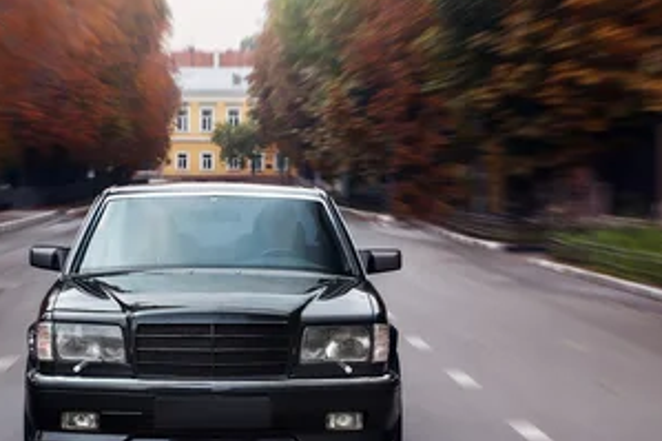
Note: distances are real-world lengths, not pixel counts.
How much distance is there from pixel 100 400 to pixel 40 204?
59.6 meters

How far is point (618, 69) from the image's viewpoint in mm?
27917

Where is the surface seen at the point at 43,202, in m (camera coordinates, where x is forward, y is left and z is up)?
(65.54, 12.87, 0.78)

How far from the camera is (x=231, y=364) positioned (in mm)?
6607

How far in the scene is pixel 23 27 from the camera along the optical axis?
31316mm

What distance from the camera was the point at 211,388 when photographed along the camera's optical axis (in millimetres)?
6479

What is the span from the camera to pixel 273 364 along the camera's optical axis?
663cm

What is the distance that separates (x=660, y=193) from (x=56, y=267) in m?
35.8

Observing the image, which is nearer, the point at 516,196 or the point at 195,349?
the point at 195,349

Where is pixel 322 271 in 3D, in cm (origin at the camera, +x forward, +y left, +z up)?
(765, 5, -26)

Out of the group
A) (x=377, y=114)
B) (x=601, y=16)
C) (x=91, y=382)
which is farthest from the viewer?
(x=377, y=114)

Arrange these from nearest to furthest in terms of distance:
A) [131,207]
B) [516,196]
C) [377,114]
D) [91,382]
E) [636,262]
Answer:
1. [91,382]
2. [131,207]
3. [636,262]
4. [516,196]
5. [377,114]

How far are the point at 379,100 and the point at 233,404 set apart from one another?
4028 centimetres

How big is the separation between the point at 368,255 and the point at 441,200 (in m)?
34.0

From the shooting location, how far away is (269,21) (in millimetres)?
77304

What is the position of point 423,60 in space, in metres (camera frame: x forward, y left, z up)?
(34.27, -2.14, 3.68)

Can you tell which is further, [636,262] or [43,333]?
[636,262]

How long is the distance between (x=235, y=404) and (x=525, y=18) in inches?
922

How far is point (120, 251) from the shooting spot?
7.69m

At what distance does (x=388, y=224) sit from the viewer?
158 feet

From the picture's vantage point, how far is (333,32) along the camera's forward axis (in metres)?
58.5

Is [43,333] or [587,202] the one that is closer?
[43,333]

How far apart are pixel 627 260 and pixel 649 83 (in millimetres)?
4888
